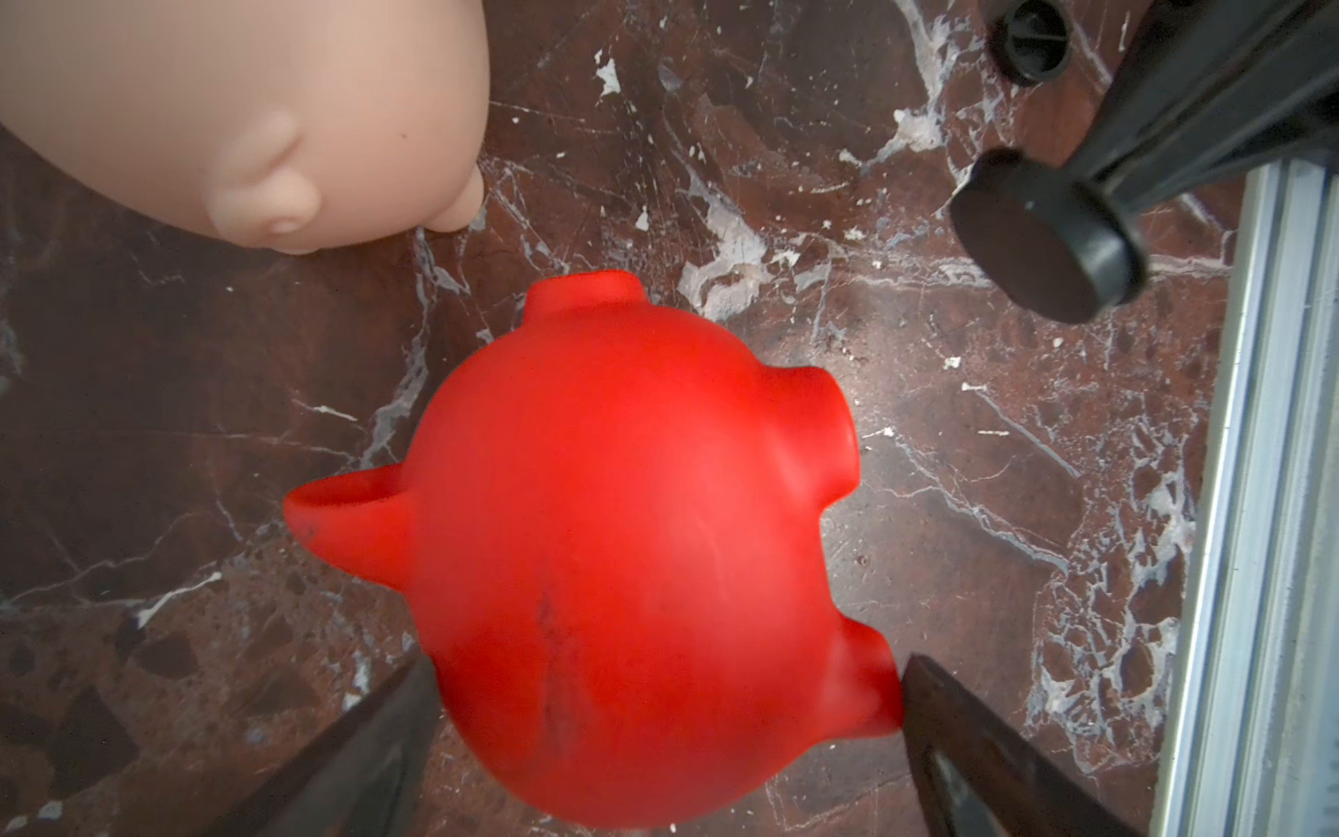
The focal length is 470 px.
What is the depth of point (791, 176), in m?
0.188
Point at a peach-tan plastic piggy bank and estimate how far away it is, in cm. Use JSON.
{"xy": [276, 123], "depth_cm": 8.5}
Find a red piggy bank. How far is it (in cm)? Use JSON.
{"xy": [588, 530], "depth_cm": 7.8}
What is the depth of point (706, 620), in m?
0.078
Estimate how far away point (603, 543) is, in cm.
7.8
